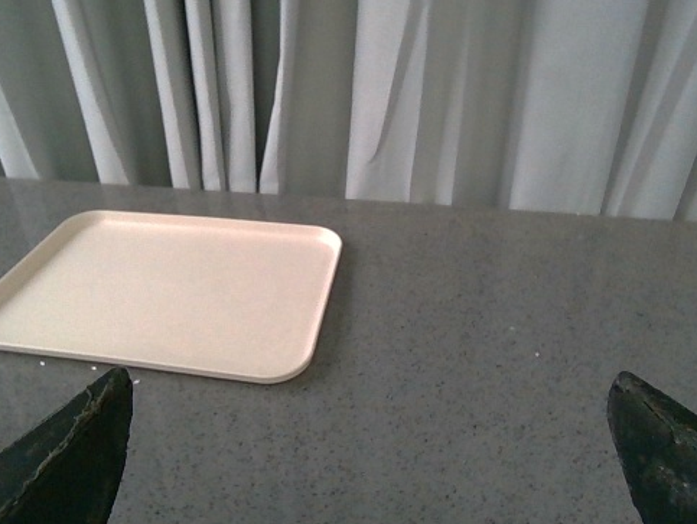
Looking at point (537, 332) and point (455, 42), the one further back is point (455, 42).
The picture puts point (308, 87) at a depth of 64 centimetres.
By my estimate, point (15, 397) is 41 centimetres from the camera.
In this image, the depth of point (576, 108) is roughly 59 centimetres.
Looking through the camera, point (475, 25) is about 57 centimetres away.
